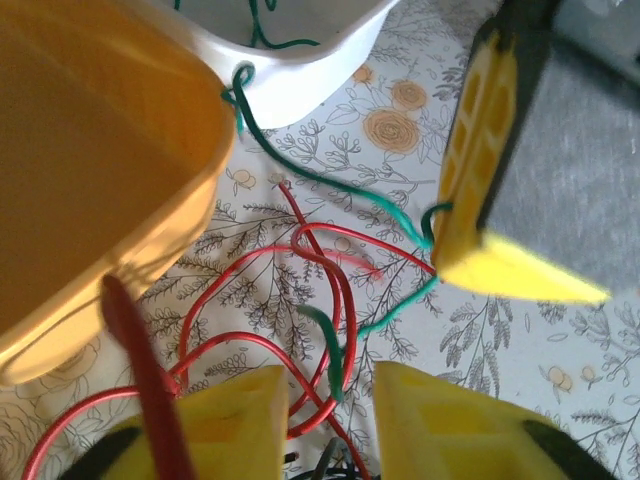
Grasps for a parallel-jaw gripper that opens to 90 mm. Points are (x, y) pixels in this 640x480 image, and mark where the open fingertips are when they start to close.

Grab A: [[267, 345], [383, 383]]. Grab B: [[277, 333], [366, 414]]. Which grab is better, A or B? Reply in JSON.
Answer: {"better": "B", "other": "blocked"}

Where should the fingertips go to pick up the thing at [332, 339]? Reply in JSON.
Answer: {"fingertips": [[287, 424], [341, 303]]}

